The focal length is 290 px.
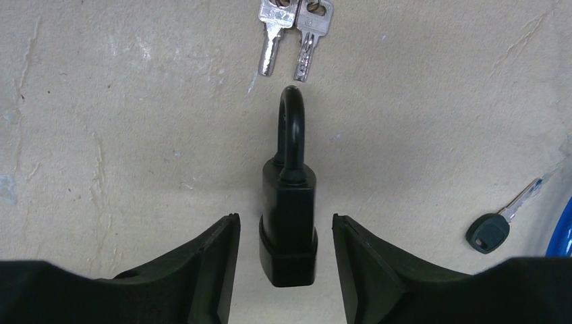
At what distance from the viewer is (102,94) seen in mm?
151

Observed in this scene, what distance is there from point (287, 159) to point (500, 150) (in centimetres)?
14.8

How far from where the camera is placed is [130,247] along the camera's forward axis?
181mm

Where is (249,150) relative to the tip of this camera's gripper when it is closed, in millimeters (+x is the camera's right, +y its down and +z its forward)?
(-22, -35, 21)

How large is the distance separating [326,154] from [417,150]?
0.188 ft

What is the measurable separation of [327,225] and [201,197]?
0.268 feet

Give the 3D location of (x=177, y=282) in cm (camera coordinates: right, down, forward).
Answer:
(-2.6, 2.7, 6.7)

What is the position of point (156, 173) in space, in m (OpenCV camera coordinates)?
(-0.078, 0.004, 0.168)

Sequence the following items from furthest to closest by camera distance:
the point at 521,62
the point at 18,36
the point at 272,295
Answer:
the point at 272,295 > the point at 521,62 > the point at 18,36

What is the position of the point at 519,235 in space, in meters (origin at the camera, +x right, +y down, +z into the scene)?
(0.167, 0.051, 0.212)

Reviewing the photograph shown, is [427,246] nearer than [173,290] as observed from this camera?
No

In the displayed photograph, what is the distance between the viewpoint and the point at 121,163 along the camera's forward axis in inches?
6.44

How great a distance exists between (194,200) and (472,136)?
0.575ft

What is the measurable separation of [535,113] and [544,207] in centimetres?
7.2

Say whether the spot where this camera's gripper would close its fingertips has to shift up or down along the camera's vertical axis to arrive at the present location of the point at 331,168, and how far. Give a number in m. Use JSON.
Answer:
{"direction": "up", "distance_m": 0.025}

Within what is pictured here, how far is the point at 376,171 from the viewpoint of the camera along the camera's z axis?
0.182 meters

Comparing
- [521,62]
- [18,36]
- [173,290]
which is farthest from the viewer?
[521,62]

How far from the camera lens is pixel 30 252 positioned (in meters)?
0.175

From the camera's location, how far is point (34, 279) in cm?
3.3

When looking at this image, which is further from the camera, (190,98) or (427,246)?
(427,246)

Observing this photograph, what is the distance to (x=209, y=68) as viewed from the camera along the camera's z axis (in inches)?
5.99

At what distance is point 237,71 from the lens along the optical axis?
15.4cm

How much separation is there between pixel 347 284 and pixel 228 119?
0.338 ft

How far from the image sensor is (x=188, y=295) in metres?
0.073

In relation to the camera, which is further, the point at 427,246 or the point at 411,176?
the point at 427,246

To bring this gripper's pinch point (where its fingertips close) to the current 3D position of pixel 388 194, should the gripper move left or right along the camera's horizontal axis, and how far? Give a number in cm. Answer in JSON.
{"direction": "right", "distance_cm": 6.4}

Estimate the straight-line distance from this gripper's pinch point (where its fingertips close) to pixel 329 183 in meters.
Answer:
0.044
